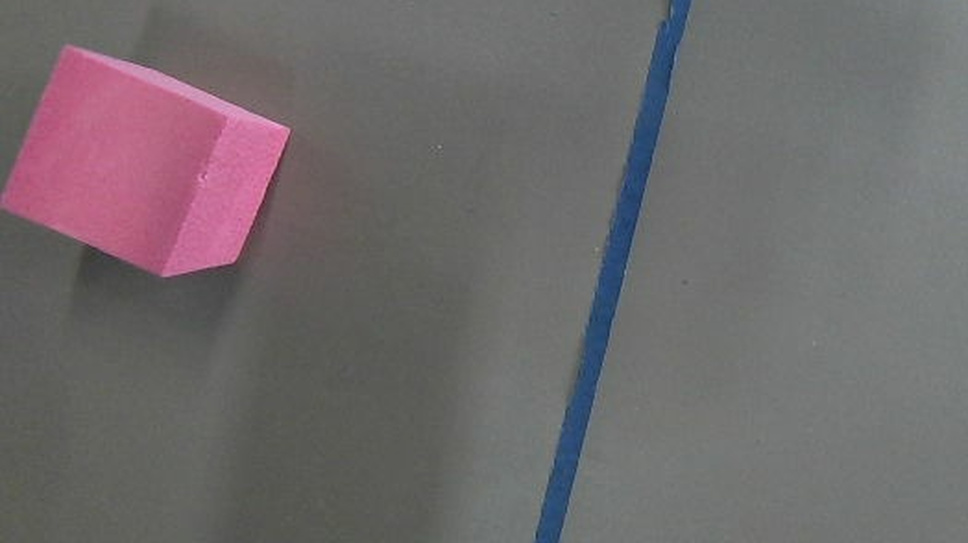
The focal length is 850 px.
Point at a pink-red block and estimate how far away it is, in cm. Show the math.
Position in the image: (145, 163)
Edge pixels: (108, 253), (180, 83)
Span in the image = sqrt((180 - 108)**2 + (253 - 83)**2) = 185 px
Physical span ~ 6.3 cm
Depth = focal length * physical span / span in the image = 850 * 6.3 / 185 = 28.9 cm
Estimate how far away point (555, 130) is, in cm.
34.6
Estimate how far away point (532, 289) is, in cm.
34.8
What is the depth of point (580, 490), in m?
0.350
